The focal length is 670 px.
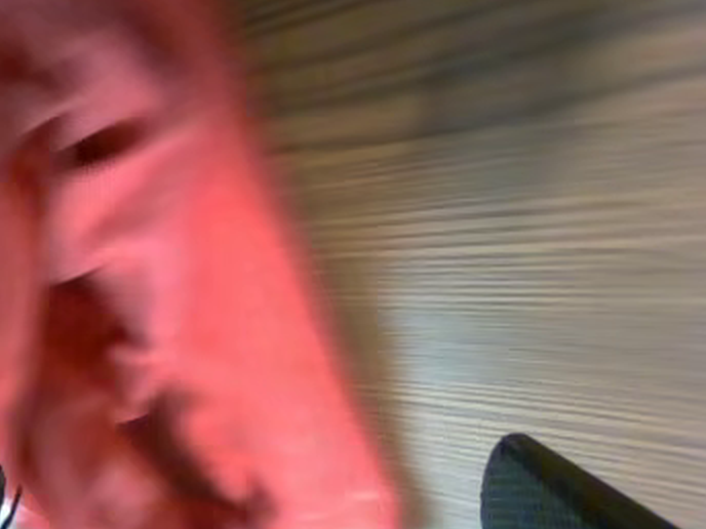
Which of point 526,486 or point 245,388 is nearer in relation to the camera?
point 526,486

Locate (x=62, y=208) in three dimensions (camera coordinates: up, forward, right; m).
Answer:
(0.014, 0.156, -0.072)

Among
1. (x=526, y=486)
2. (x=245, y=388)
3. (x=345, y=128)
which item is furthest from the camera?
(x=245, y=388)

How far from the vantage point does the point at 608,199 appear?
0.128m

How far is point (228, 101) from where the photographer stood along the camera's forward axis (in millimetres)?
150

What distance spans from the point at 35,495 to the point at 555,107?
18.0cm

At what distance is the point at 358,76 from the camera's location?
14.0 centimetres

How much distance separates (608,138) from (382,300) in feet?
0.218

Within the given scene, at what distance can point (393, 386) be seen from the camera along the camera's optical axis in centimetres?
18.2

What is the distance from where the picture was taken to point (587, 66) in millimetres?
118

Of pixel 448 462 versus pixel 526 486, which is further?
pixel 448 462

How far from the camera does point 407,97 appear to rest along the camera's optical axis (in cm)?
13.6

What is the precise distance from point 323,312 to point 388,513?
0.212ft

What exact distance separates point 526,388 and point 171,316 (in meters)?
0.088

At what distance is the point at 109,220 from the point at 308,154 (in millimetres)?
51

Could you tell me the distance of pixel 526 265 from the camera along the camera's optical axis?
14.4 cm

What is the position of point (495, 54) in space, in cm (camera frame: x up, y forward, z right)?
(3.8, 12.4, 2.5)

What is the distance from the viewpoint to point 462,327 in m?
0.160

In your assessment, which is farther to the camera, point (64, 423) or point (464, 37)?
point (64, 423)

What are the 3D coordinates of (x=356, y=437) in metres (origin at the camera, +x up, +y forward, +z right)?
(-0.047, 0.188, 0.000)

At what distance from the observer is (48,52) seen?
0.454ft

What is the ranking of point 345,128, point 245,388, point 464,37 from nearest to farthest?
1. point 464,37
2. point 345,128
3. point 245,388

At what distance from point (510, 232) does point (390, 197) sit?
0.087ft
